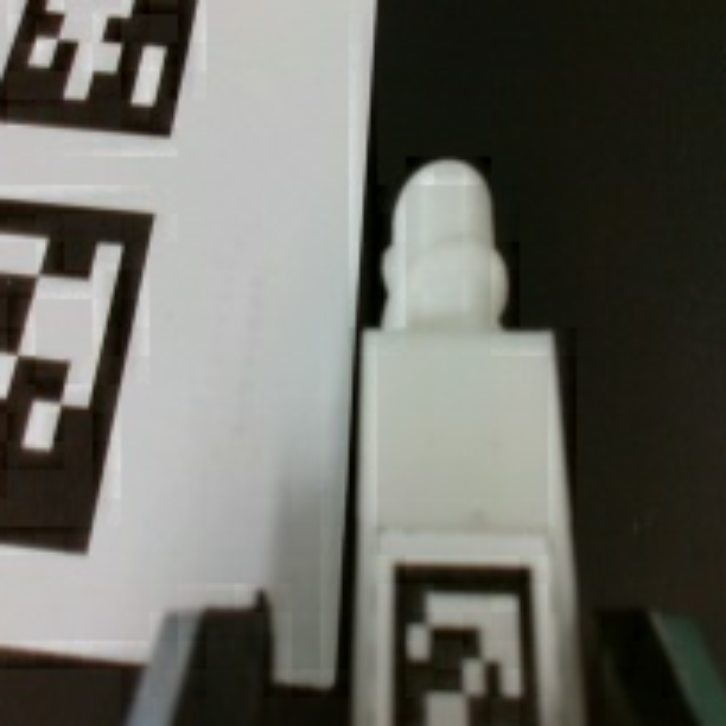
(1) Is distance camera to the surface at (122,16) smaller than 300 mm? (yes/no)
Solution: Yes.
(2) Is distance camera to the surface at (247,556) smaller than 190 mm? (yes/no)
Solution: Yes.
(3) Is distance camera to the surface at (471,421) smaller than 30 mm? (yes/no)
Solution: No.
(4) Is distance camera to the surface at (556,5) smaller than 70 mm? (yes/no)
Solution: No.
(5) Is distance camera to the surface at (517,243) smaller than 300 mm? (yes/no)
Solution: Yes.
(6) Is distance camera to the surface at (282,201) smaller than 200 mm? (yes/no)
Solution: Yes.
